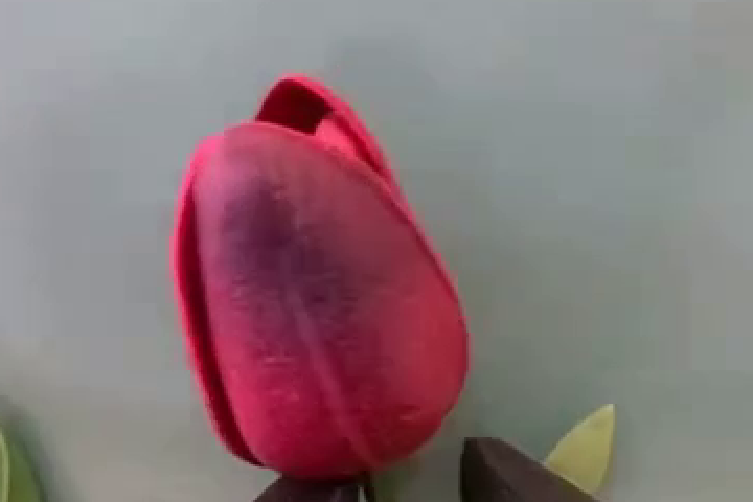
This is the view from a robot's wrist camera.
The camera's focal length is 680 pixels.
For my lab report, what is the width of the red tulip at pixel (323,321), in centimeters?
Something like 3 cm.
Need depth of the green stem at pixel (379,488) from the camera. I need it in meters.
About 0.10 m.
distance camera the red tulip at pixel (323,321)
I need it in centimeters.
About 7 cm from the camera.
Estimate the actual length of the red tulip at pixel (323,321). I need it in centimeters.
Roughly 4 cm.
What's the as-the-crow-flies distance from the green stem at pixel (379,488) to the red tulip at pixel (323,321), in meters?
Looks like 0.04 m.
